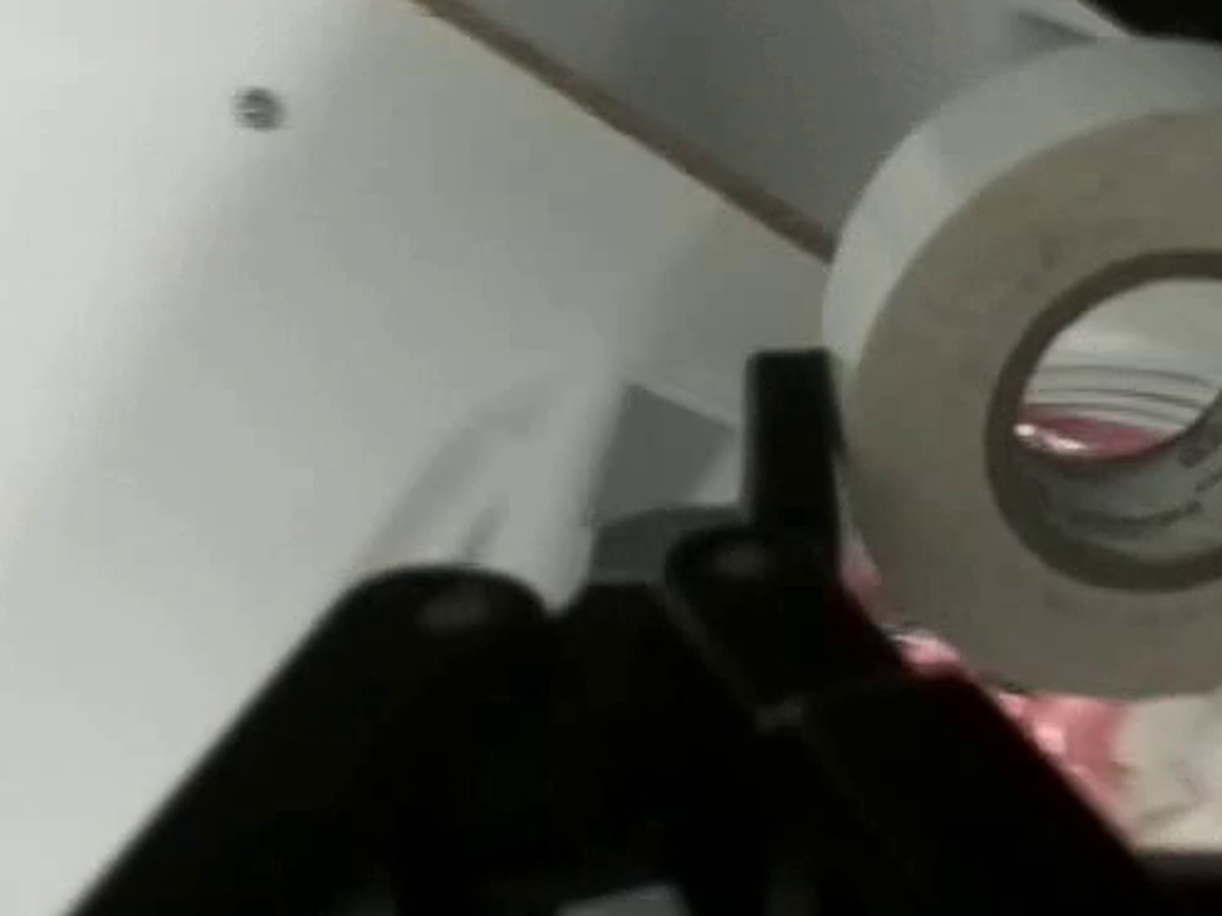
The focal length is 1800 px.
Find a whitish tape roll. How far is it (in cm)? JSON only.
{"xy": [1137, 165], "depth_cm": 14.9}
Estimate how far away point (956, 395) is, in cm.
15.5
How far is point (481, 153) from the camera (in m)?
0.320
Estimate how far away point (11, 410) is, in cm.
35.3
